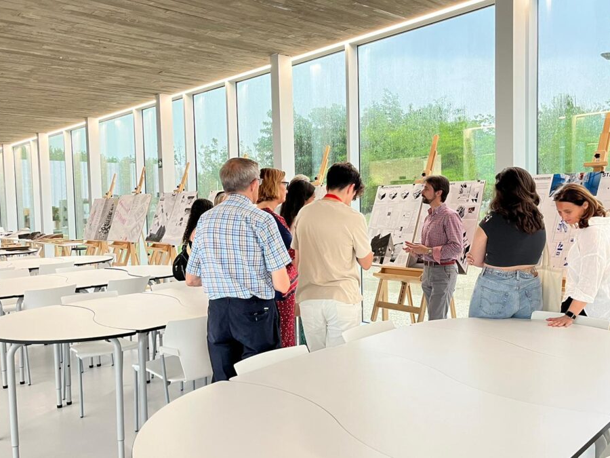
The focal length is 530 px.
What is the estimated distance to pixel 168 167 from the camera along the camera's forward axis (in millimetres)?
9747

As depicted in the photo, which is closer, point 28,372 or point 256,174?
point 256,174

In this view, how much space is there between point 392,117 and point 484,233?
12.1 feet

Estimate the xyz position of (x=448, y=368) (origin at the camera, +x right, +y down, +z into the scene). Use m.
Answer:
(0.64, 0.63, 2.37)

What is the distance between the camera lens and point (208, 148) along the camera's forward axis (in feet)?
31.6

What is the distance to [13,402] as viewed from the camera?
3.29 meters

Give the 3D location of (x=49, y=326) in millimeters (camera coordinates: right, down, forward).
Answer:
(-1614, 616, 3381)

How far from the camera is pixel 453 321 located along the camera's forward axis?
3321mm

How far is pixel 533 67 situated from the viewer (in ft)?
17.3

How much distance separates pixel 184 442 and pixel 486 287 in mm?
2243

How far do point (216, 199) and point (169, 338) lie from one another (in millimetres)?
1433

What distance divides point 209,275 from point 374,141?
4.48 m

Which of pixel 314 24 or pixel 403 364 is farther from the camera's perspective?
pixel 314 24

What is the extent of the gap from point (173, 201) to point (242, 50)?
2897 mm

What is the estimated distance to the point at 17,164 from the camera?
17.2 meters

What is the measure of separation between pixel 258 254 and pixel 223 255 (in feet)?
0.62

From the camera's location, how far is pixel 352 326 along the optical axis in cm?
339

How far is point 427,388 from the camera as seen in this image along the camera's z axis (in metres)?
2.13

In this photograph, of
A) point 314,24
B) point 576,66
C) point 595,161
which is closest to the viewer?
point 595,161

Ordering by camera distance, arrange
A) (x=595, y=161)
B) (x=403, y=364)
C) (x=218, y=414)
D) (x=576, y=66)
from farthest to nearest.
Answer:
1. (x=576, y=66)
2. (x=595, y=161)
3. (x=403, y=364)
4. (x=218, y=414)

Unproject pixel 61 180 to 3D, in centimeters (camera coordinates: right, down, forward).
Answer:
(-678, -134, 1490)

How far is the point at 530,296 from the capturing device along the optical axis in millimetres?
3291

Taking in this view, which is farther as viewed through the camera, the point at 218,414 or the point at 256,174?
the point at 256,174
